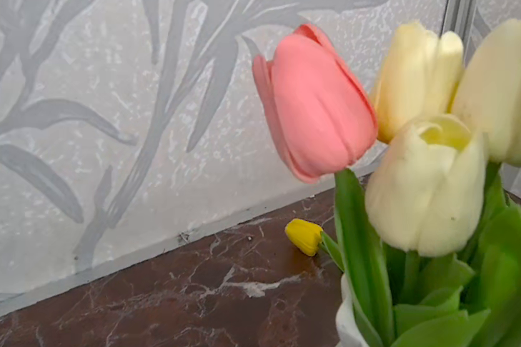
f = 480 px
If my eyes are on the cream tulip at pixel <425, 188> and I'm where the camera is, should I glance right or left to spot the pink tulip at pixel <321, 117>?
Left.
Measuring sideways from the cream tulip at pixel <425, 188>, which edge of the frame, right or left, could a ruler reach in the shortest distance?
Right.
If pixel rows were numbered from the bottom of the photo upward, which of the cream tulip at pixel <425, 188> or the pink tulip at pixel <321, 117> would sit on a lower-numbered row?
The cream tulip.
